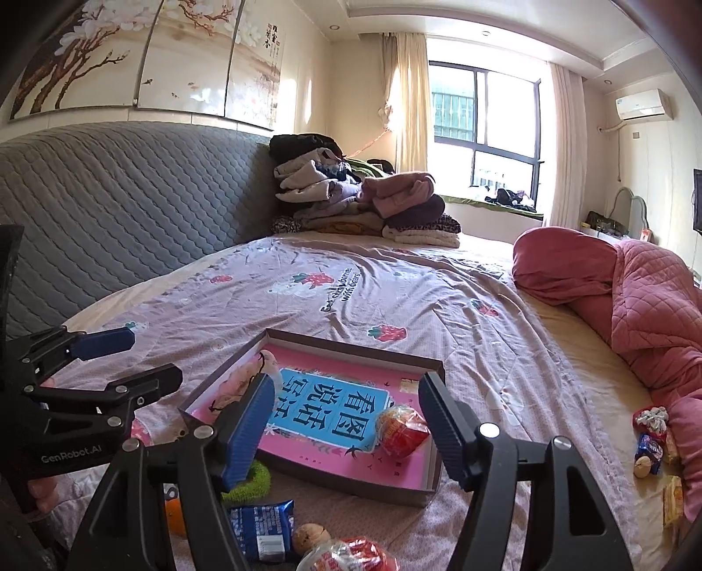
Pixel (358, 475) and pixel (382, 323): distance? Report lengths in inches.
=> About 13.4 in
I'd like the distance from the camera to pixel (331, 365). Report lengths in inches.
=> About 16.4 in
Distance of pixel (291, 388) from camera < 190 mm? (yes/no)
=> No
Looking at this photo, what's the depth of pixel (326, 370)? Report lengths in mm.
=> About 406 mm
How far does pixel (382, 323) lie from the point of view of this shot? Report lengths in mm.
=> About 544 mm
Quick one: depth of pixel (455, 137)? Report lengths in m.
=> About 2.747 m
